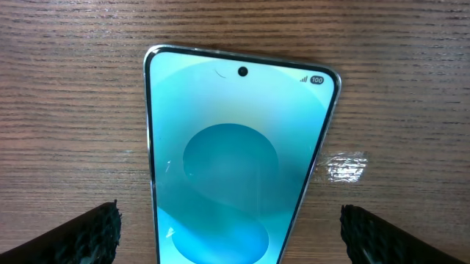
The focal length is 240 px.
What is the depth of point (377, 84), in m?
0.093
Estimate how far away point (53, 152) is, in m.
0.111
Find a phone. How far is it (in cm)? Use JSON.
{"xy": [240, 106], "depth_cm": 9.2}
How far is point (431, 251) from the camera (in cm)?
6.0
